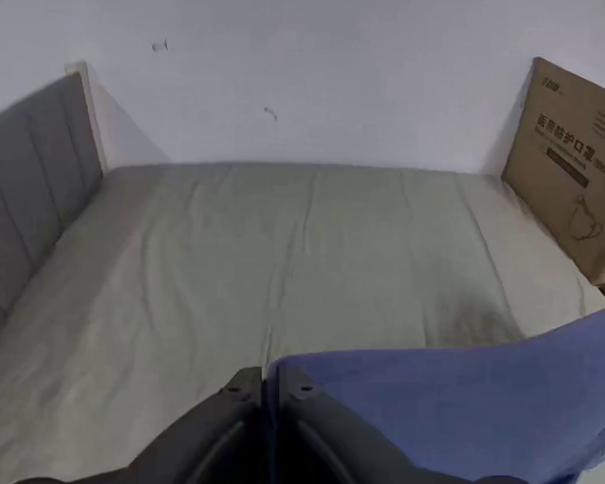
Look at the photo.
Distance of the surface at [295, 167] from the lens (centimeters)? about 104.1 cm
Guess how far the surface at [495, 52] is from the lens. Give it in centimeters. about 87.4 cm
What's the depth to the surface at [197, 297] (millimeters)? about 601 mm
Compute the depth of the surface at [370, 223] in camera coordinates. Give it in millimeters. about 832 mm
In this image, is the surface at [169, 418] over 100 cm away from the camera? no
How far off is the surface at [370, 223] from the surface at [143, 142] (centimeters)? about 76.7 cm
